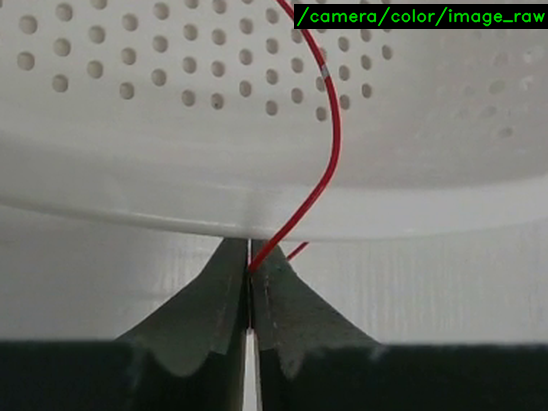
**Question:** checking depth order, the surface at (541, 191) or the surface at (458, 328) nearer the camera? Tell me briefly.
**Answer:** Should be the surface at (541, 191).

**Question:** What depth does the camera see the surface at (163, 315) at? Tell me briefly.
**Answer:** That's 9.1 centimetres.

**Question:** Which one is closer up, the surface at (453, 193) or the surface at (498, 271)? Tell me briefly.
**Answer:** The surface at (453, 193), it seems.

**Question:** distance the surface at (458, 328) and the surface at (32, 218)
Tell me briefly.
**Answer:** roughly 17.4 centimetres

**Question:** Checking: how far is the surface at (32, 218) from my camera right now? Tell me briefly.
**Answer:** The depth is 17.3 centimetres.

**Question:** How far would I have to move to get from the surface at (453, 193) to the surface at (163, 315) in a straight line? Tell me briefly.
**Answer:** It comes to 7.7 centimetres.

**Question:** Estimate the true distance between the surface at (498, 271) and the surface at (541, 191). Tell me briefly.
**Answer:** Somewhere around 11.8 centimetres.

